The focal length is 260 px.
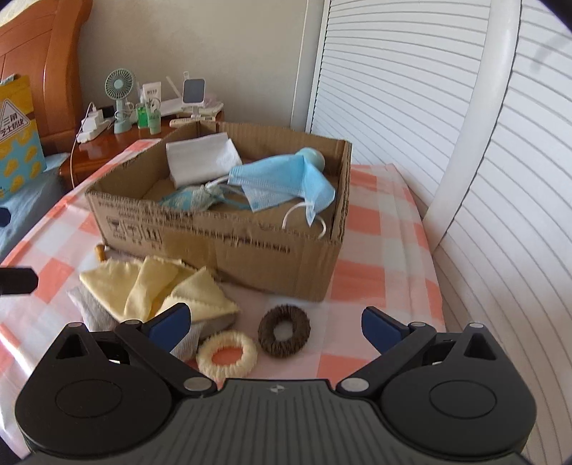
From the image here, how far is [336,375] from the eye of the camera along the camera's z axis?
0.19m

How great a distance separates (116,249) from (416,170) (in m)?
0.49

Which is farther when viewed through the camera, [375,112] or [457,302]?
[375,112]

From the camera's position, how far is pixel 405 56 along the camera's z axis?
384 mm

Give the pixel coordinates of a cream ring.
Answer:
(226,357)

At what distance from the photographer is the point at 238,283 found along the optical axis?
0.24 metres

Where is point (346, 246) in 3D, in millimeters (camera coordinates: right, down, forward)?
(79, 2, 301)

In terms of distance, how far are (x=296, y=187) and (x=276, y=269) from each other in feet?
0.48

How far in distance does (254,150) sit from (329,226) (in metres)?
0.20

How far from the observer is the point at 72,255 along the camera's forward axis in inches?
10.10

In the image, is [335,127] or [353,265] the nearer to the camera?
[353,265]

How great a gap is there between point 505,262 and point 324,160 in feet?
0.93

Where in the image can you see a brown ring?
(284, 330)

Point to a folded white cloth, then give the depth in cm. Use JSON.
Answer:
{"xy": [201, 159], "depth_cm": 34.8}

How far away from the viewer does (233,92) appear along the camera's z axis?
88.9cm

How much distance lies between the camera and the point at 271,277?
227 mm

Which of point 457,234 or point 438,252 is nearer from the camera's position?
point 457,234

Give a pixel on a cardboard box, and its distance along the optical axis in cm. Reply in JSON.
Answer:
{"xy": [222, 243], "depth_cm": 21.4}

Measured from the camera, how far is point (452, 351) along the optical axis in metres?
0.06

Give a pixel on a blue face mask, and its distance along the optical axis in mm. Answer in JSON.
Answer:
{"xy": [282, 182], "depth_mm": 320}

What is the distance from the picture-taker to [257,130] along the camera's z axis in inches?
15.38

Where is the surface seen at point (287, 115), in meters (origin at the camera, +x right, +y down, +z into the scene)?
(0.039, -0.530, 0.993)

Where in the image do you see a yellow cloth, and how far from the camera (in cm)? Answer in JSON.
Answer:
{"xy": [157, 286], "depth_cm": 21.2}
